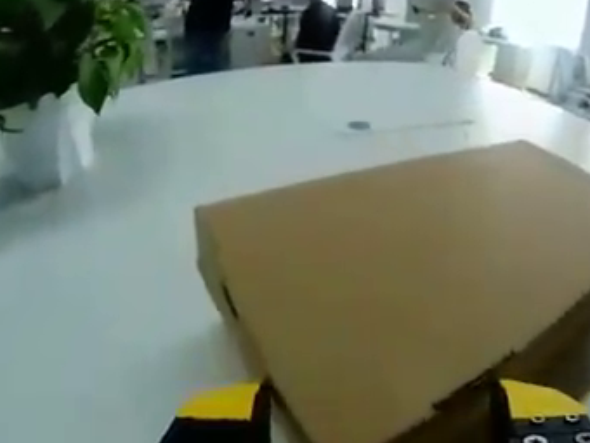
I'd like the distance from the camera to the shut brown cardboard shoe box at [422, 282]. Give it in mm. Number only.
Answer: 136
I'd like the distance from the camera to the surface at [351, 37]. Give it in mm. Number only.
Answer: 2491
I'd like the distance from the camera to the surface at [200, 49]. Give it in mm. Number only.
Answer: 2504
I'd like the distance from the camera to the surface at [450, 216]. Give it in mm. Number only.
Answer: 174
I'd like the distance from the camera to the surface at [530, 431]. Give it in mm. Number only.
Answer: 67
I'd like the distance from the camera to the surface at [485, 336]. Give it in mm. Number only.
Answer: 112
